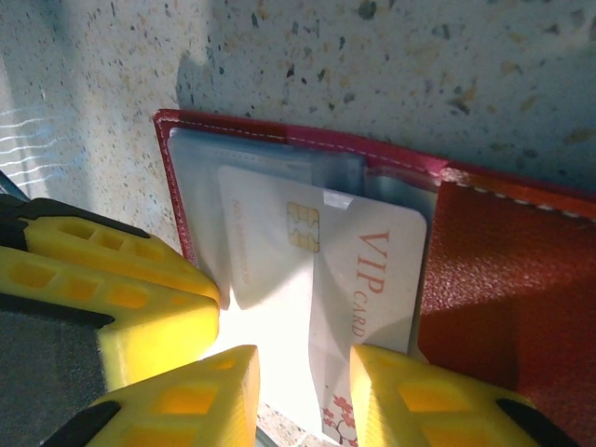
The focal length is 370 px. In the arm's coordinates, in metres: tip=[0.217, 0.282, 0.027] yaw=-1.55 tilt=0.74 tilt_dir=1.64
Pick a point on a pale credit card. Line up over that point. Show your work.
Pale credit card: at (307, 280)
Where the gripper would land: (327, 342)
Gap right in the picture ≈ -0.006 m
Gap up in the picture ≈ 0.017 m
Picture right, in the arm's axes = (cos(yaw), sin(yaw)) = (cos(-1.55), sin(-1.55)) = (0.021, -1.000)
Picture up, in the arm's axes = (-sin(yaw), cos(yaw)) = (1.000, 0.021)
Move = gap right * picture right + gap up * picture up = -0.006 * (0.021, -1.000) + 0.017 * (1.000, 0.021) = (0.017, 0.006) m
Goal = tip + move = (0.217, 0.282) + (0.017, 0.006) = (0.234, 0.288) m
Distance to move = sqrt(0.017^2 + 0.006^2) = 0.018 m
Already lined up (within 0.02 m)? 0.018 < 0.02, so yes
